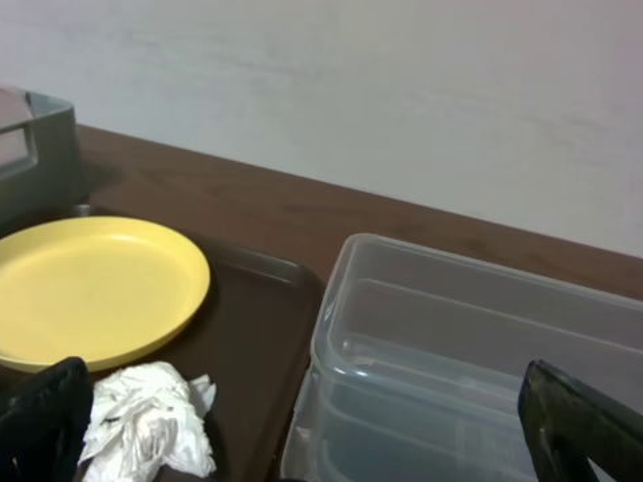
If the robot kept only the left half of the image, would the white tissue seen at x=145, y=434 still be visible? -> yes
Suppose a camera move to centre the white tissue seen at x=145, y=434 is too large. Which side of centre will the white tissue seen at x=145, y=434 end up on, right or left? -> right
